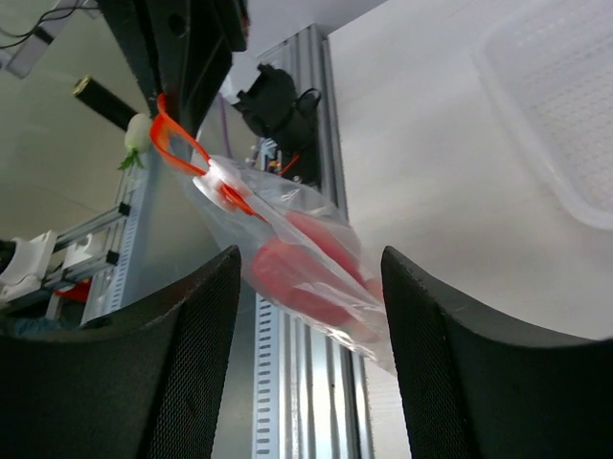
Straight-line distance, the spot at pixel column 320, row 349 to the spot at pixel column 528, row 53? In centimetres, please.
42.5cm.
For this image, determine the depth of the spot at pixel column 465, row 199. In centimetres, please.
44.9cm.
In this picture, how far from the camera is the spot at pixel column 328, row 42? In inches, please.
28.9in.
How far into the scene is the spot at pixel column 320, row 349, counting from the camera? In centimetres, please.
46.5cm.
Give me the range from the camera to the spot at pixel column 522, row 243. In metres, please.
0.393m.
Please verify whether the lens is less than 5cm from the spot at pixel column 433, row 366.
No.
